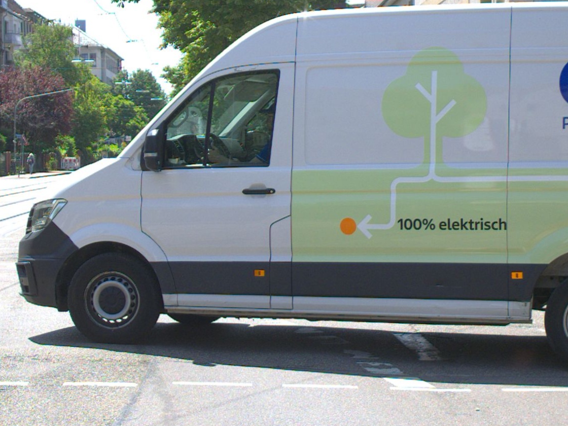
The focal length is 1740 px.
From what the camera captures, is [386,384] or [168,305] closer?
[386,384]

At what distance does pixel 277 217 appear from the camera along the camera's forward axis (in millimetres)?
12738

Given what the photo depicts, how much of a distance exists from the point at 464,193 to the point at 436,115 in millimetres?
586

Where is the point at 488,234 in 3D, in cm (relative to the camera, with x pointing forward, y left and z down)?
(1219, -142, 15)

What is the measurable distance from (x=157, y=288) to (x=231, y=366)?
1062 mm

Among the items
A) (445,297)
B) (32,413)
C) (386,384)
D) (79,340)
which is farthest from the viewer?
(79,340)

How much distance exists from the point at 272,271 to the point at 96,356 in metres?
1.42

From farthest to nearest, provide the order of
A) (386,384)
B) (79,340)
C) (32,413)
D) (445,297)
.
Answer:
(79,340) > (445,297) > (386,384) > (32,413)

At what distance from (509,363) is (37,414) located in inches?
158

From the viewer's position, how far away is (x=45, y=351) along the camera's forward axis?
1283 centimetres

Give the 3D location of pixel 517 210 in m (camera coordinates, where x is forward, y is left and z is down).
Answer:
(12.10, -1.62, -0.02)

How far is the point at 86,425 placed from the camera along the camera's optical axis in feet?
31.8

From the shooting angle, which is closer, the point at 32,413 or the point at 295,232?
the point at 32,413

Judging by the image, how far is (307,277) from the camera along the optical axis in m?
12.7

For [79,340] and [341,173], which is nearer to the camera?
[341,173]

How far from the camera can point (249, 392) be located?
10934mm

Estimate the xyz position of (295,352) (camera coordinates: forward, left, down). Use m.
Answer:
(13.11, -0.08, 1.05)

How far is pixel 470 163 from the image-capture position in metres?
12.3

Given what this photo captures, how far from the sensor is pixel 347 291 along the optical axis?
1258cm

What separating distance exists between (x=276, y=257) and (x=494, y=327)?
1.67 metres

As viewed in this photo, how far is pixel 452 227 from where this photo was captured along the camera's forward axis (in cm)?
1226

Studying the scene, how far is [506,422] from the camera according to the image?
1004cm

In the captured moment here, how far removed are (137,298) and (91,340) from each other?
688 millimetres
